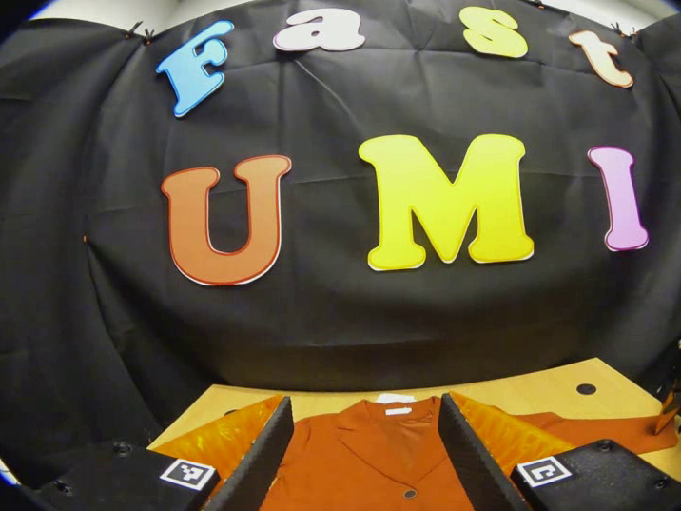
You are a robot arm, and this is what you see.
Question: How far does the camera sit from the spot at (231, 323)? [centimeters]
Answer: Maybe 61.9 cm.

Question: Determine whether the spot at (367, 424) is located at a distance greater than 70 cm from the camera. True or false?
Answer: False

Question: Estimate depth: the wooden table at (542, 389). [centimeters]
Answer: Roughly 50.6 cm from the viewpoint.

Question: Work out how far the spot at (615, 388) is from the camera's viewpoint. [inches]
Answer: I'd say 16.0 in.

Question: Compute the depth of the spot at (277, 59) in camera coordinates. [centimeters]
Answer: It's 58.2 cm away.

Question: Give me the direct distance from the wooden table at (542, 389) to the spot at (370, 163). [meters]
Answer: Looks like 0.673 m.

